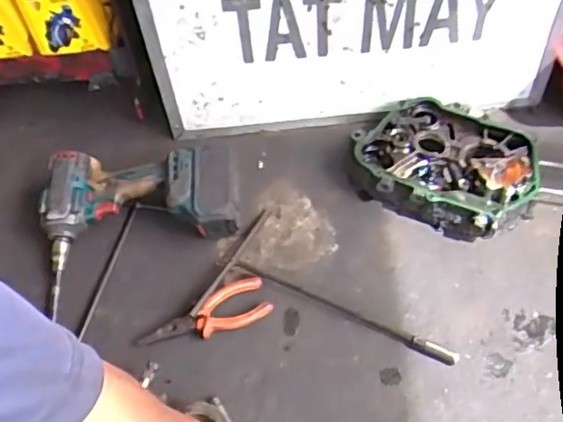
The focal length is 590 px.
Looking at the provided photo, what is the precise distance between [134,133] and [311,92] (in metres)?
0.284

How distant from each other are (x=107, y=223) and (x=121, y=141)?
0.580 feet

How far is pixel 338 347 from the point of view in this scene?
0.682 m

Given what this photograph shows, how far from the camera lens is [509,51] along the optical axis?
2.658 ft

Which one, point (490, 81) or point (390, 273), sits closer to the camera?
point (390, 273)

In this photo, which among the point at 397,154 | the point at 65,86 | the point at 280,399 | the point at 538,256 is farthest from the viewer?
the point at 65,86

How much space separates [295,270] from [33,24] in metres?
0.491

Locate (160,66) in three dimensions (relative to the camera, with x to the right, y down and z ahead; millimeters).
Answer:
(-164, -195, 799)

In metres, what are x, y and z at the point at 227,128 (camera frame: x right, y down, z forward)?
(-0.081, -0.123, 0.878)

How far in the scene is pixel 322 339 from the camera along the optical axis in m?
0.690

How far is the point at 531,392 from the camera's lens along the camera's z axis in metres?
0.630

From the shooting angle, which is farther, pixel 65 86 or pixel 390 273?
pixel 65 86

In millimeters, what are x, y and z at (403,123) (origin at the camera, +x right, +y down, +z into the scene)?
(170, -121, 821)

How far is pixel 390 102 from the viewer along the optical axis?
85.7 centimetres

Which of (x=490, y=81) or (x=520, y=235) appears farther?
(x=490, y=81)

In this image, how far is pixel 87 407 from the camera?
0.800 ft

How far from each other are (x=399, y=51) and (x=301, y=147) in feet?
0.623

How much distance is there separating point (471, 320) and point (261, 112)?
0.408m

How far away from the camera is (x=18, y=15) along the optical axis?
80.7 centimetres

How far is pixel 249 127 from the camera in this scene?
88.1 cm

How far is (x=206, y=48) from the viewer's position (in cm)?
77.4

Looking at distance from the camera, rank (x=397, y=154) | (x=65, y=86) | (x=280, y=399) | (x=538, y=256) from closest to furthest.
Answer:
(x=280, y=399)
(x=538, y=256)
(x=397, y=154)
(x=65, y=86)

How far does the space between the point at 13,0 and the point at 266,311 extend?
0.532 metres
